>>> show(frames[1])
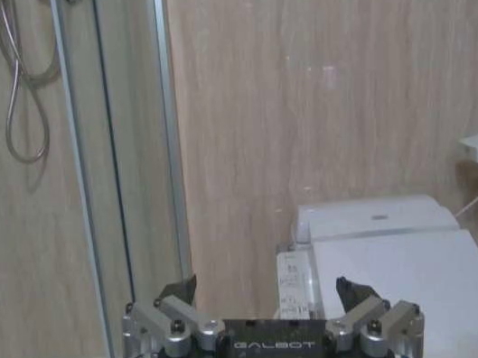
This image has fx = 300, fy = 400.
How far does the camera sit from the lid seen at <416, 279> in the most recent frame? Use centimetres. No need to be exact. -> 61
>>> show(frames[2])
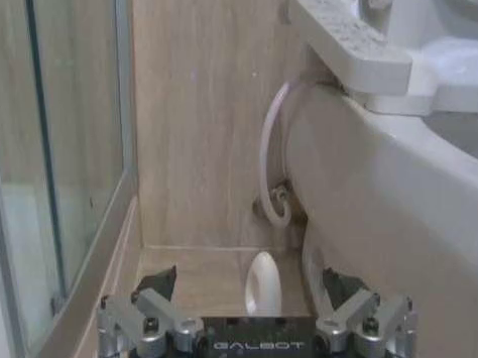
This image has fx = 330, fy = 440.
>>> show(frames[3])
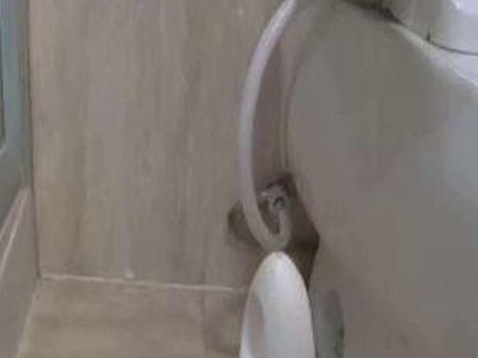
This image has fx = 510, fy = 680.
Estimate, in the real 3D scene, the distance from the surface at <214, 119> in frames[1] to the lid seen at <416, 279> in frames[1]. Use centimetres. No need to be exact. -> 68
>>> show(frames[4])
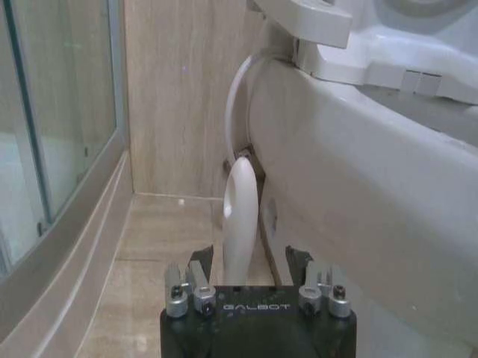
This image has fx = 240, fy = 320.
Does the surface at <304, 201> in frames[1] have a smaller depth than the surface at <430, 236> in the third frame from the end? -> No
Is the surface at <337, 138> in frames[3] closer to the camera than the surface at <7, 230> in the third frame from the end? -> No
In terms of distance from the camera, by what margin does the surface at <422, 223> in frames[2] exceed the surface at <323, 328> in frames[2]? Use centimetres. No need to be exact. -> 22
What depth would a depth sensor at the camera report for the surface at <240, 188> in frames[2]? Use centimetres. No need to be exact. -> 85
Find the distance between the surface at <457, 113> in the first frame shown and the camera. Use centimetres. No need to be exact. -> 95
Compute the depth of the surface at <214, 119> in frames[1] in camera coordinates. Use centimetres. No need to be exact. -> 100
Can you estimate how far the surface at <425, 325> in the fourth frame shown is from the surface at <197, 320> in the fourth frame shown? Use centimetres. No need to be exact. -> 28
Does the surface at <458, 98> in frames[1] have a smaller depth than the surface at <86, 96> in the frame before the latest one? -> No
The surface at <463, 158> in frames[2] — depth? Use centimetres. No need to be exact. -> 34
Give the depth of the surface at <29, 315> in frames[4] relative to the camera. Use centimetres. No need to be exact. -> 35
